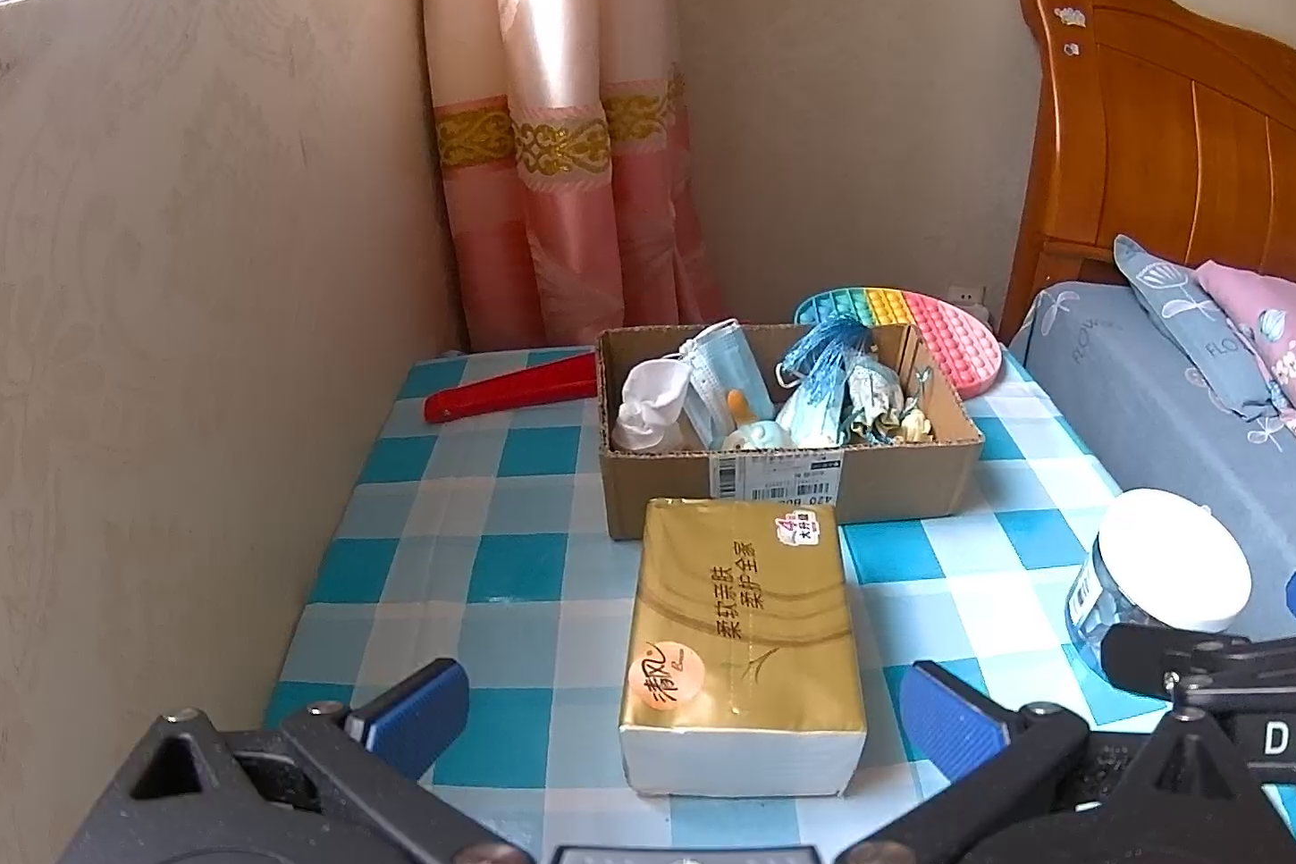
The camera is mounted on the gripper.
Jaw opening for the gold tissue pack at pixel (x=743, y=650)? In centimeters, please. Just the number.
9.4
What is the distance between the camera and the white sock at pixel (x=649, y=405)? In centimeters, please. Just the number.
37.7
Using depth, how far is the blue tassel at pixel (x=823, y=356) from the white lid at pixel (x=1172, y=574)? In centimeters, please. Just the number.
26.7
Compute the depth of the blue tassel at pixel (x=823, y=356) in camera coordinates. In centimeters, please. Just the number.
44.1
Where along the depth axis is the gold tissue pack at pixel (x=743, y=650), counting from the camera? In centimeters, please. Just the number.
26.5
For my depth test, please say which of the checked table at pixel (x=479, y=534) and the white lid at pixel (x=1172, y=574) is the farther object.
checked table
